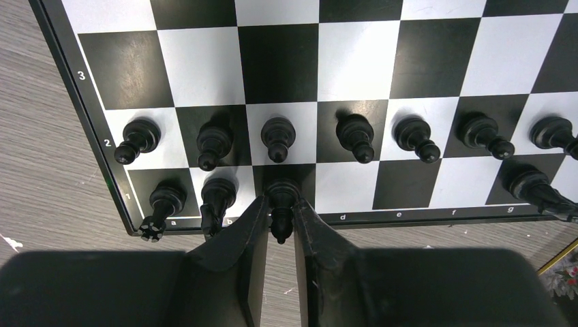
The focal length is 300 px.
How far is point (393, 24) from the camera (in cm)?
11.4
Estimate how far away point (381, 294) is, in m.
0.031
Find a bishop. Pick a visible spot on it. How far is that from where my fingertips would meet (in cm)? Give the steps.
Where the fingertips would meet: pixel (279, 202), depth ≈ 14.9 cm
Bishop: pixel (281, 197), depth ≈ 14.5 cm
Forward = object depth − fingertip depth = 14.5 − 14.9 = -0.4 cm
Right of the fingertips ≈ 0.1 cm
Down from the fingertips ≈ -0.3 cm
Distance = √(forward² + right² + down²) = √((-0.4)² + 0.1² + (-0.3)²) = 0.5 cm
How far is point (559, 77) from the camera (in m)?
0.126
